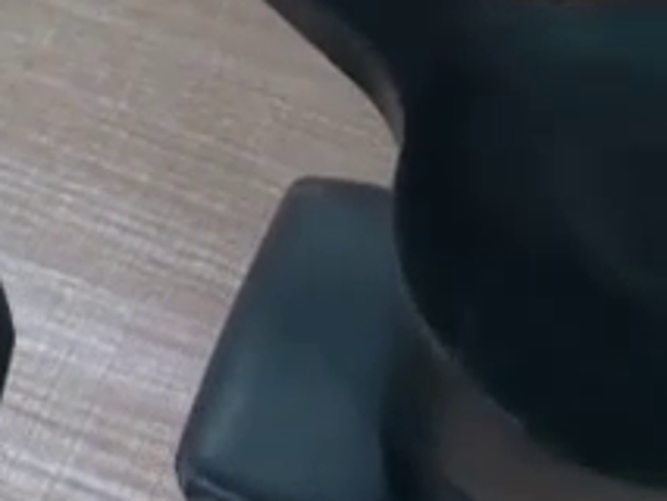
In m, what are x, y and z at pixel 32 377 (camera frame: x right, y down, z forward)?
(-0.059, 0.025, 0.195)

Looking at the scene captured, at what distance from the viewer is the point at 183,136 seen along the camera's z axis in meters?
0.22

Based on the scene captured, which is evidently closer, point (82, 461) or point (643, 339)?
point (643, 339)

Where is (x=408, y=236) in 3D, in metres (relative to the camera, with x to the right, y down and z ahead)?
(0.004, -0.001, 0.057)

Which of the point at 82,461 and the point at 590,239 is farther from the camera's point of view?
the point at 82,461

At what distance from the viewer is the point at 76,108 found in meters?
0.22

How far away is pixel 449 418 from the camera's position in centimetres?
6.1

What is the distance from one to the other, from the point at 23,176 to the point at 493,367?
177 mm

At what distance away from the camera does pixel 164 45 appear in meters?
0.23

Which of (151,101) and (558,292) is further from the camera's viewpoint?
(151,101)

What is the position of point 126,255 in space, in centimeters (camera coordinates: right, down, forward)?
(-4.2, 0.1, 20.6)

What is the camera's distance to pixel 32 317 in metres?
0.20

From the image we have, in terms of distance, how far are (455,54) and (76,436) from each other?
0.15m

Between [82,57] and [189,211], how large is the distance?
44 millimetres

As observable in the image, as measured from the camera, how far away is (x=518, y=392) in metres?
0.05

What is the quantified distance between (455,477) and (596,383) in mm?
17

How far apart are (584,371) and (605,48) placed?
2.0cm

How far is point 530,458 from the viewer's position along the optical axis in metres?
0.05

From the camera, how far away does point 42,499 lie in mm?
185

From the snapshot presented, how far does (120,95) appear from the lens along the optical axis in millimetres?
220
